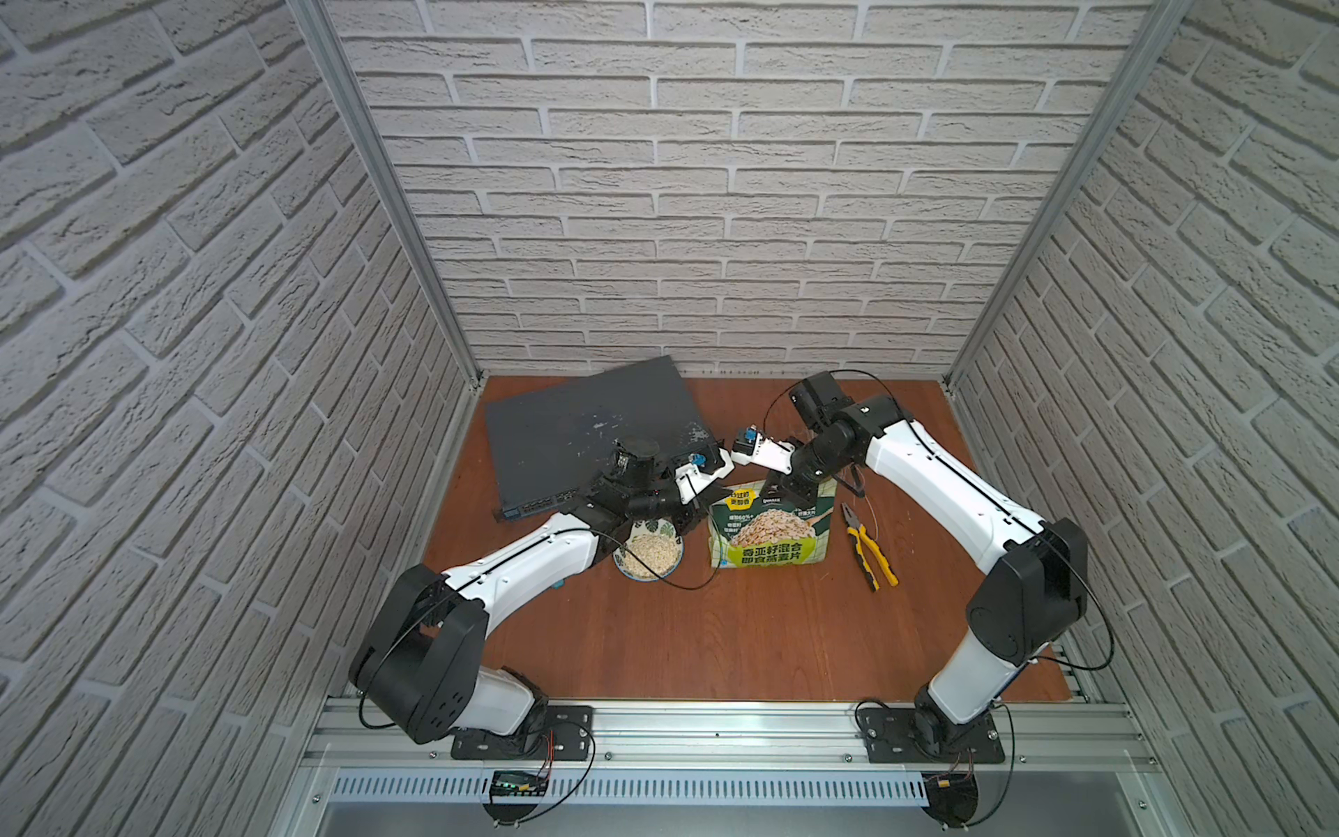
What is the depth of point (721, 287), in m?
1.083
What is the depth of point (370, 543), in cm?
88.3
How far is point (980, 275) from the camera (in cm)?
105.2
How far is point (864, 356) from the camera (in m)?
1.228
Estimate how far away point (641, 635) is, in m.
0.854
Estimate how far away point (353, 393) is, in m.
0.822
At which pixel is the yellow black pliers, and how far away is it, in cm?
(858, 533), 95.4 cm
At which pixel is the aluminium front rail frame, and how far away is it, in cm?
(781, 741), 77.1 cm
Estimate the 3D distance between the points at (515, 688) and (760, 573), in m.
0.458
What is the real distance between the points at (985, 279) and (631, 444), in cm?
86.9
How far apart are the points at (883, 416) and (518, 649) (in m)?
0.682
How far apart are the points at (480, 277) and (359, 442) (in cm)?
41.9
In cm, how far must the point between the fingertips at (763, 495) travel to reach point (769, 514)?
4.5
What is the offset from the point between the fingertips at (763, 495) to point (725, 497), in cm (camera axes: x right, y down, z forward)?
-6.3, 0.1, -1.6
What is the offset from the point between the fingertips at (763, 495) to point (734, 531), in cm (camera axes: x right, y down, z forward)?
-4.7, 6.2, 1.5
